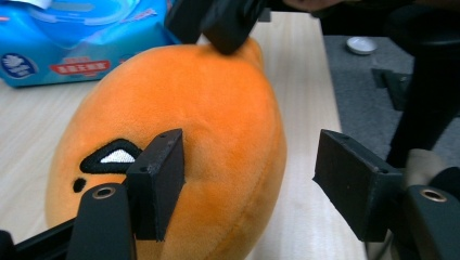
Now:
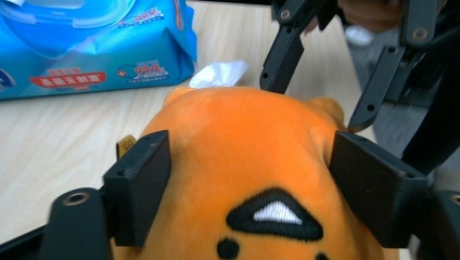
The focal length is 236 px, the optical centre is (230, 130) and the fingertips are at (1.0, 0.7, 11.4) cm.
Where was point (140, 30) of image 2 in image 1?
[137, 25]
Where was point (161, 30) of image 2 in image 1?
[153, 24]
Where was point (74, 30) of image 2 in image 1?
[85, 27]
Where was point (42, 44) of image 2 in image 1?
[60, 38]
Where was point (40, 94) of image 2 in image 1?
[57, 81]
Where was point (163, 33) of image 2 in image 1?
[155, 26]
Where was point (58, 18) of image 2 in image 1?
[73, 18]
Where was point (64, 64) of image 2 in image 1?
[77, 53]
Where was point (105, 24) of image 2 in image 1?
[111, 22]
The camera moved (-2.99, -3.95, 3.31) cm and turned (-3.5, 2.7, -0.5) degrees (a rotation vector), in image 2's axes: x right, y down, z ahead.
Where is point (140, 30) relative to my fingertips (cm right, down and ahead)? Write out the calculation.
Same point in image 1: (137, 25)
Lens distortion: small
With the camera's turn undone = (137, 25) rotated by (3.5, -2.7, 0.5) degrees = (122, 4)
Disparity in y = 4 - 30 = -26 px
Pixels from centre = 4 - 130 = -126 px
Depth = (focal length * move down - pixels from centre * move ahead) / disparity = (236 * (-3.95) - (-126) * 3.31) / (-26) = (-932.2 - (-417.06)) / (-26) = -515.14 / (-26) = 19.8 cm
Right of the camera = (x - centre x) * depth / focal length = (140 - 230) * 19.8 / 236 = -7.6 cm
Down from the camera = (y - centre y) * depth / focal length = (30 - 130) * 19.8 / 236 = -8.4 cm
From the fingertips = (right, down, depth) - fingertips = (-7.6, -8.4, 19.8) - (1.0, 0.7, 11.4) = (-8.6, -9.1, 8.4) cm
Would closing now pinch that exact spot? no
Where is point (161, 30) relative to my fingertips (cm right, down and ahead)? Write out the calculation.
Same point in image 1: (153, 24)
Lens distortion: small
With the camera's turn undone = (153, 24) rotated by (3.5, -2.7, 0.5) degrees = (139, 3)
Disparity in y = 3 - 30 = -27 px
Pixels from centre = 3 - 130 = -127 px
Depth = (focal length * move down - pixels from centre * move ahead) / disparity = (236 * (-3.95) - (-127) * 3.31) / (-27) = (-932.2 - (-420.37)) / (-27) = -511.83 / (-27) = 19.0 cm
Right of the camera = (x - centre x) * depth / focal length = (161 - 230) * 19.0 / 236 = -5.6 cm
Down from the camera = (y - centre y) * depth / focal length = (30 - 130) * 19.0 / 236 = -8.1 cm
From the fingertips = (right, down, depth) - fingertips = (-5.6, -8.1, 19.0) - (1.0, 0.7, 11.4) = (-6.6, -8.8, 7.6) cm
Would closing now pinch that exact spot? no
